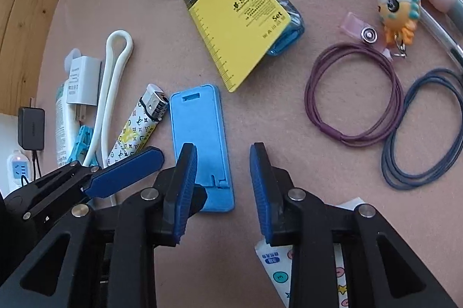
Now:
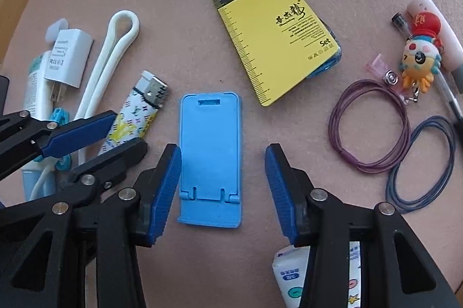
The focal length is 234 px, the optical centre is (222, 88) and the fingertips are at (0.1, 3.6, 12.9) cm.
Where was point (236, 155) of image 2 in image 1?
[220, 143]
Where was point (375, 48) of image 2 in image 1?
[347, 7]
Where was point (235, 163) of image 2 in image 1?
[220, 151]
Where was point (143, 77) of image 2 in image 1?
[147, 91]
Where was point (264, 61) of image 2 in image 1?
[226, 49]
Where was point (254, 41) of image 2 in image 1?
[218, 32]
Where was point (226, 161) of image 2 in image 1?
[212, 149]
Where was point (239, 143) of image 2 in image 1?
[222, 131]
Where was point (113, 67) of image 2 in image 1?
[117, 83]
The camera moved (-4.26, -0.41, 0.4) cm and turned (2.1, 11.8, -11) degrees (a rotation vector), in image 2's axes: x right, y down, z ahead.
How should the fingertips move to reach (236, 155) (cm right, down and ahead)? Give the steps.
Same point in image 1: (220, 143)
Lens distortion: small
With the camera's turn undone = (220, 143) rotated by (-2.1, -11.8, 11) degrees = (159, 148)
Shift in x = 159 - 236 = -77 px
Pixels from centre = 159 - 222 = -63 px
Depth = (focal length · move right - pixels from centre · move ahead) / shift = (234 · (-4.26) - (-63) · 0.4) / (-77) = (-996.84 - (-25.2)) / (-77) = -971.64 / (-77) = 12.6 cm
Right of the camera = (x - centre x) · depth / focal length = (236 - 222) · 12.6 / 234 = 0.8 cm
Down from the camera = (y - centre y) · depth / focal length = (155 - 88) · 12.6 / 234 = 3.6 cm
Offset = (right, down, depth) - fingertips = (0.8, 3.6, 12.6) - (0.1, 3.6, 12.9) = (0.7, 0.0, -0.3) cm
Between the fingers? yes
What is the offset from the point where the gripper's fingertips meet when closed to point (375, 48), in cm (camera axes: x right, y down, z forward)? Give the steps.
Same point in image 1: (347, 7)
Lens distortion: too large to triangulate
Depth ≈ 12.2 cm
Right of the camera ≈ 9.5 cm
Down from the camera ≈ -2.5 cm
Offset = (right, down, depth) - fingertips = (9.5, -2.5, 12.2) - (0.1, 3.6, 12.9) = (9.4, -6.1, -0.7) cm
Between the fingers? no
